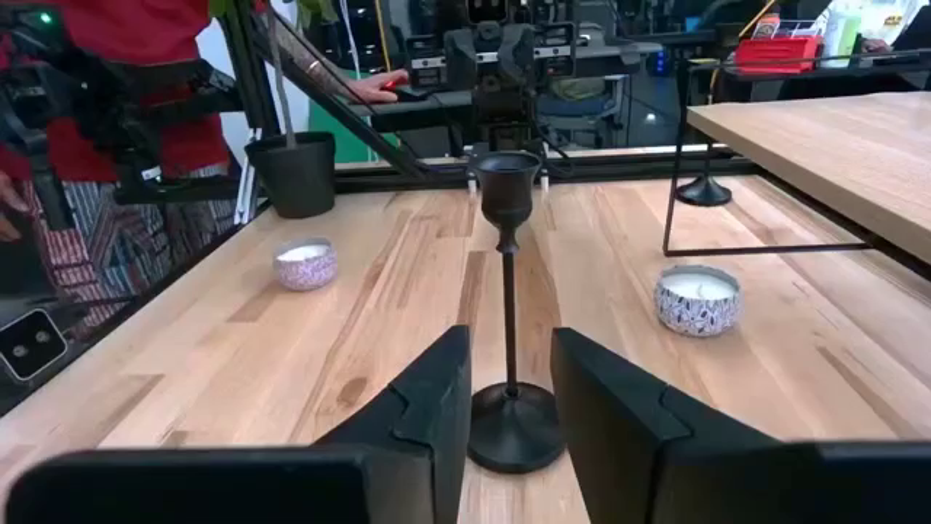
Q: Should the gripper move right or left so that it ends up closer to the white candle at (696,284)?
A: right
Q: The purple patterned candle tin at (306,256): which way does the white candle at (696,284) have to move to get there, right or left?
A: left
